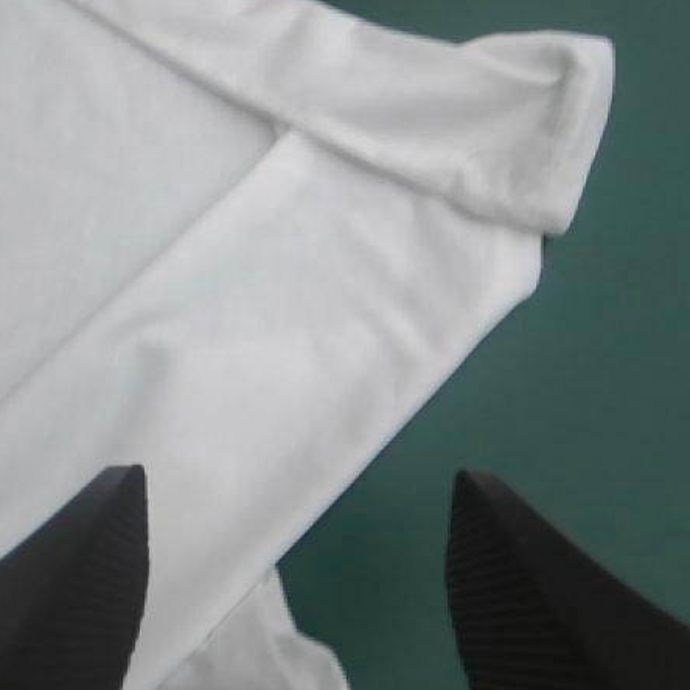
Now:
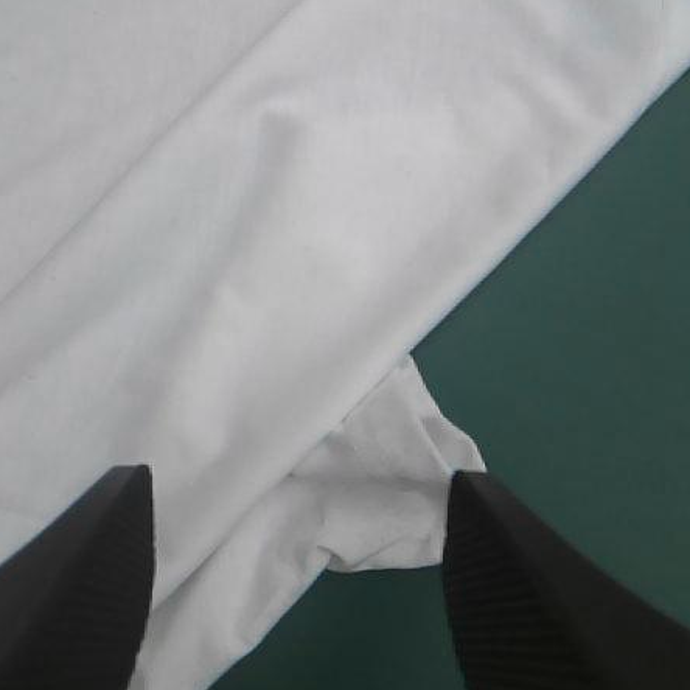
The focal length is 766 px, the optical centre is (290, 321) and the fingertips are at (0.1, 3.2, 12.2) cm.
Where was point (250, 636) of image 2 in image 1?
out of view
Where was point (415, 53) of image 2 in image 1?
[277, 288]
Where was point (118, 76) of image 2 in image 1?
[4, 303]
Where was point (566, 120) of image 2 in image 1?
[409, 352]
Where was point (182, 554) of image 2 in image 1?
out of view
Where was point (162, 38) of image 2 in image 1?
[48, 268]
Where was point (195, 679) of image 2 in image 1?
out of view
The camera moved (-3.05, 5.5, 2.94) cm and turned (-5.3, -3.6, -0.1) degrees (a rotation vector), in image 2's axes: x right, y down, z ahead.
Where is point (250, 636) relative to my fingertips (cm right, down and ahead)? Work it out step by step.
Same point in image 1: out of view, so can't triangulate
Estimated depth ≈ 25.2 cm
Right of the camera = (x - centre x) × depth / focal length = (250 - 290) × 25.2 / 766 = -1.3 cm
Down from the camera = (y - centre y) × depth / focal length = (636 - 321) × 25.2 / 766 = 10.4 cm
From the fingertips = (right, down, depth) - fingertips = (-1.3, 10.4, 25.2) - (0.1, 3.2, 12.2) = (-1.4, 7.2, 13.0) cm
Between the fingers? no
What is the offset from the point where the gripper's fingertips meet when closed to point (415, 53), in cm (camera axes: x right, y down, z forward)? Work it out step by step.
Same point in image 1: (277, 288)
Lens distortion: small
Corrected for the turn = (277, 288) rotated by (5.3, 3.6, 0.1) degrees = (325, 216)
Parallax in y = 216 - 53 = 163 px
Pixels from centre = 216 - 321 = -105 px
Depth = (focal length × move down - pixels from centre × move ahead) / parallax = (766 × 5.5 - (-105) × 2.94) / 163 = (4213 - (-308.7)) / 163 = 4521.7 / 163 = 27.7 cm
Right of the camera = (x - centre x) × depth / focal length = (415 - 290) × 27.7 / 766 = 4.5 cm
Down from the camera = (y - centre y) × depth / focal length = (53 - 321) × 27.7 / 766 = -9.7 cm
From the fingertips = (right, down, depth) - fingertips = (4.5, -9.7, 27.7) - (0.1, 3.2, 12.2) = (4.4, -12.9, 15.5) cm
Between the fingers? no
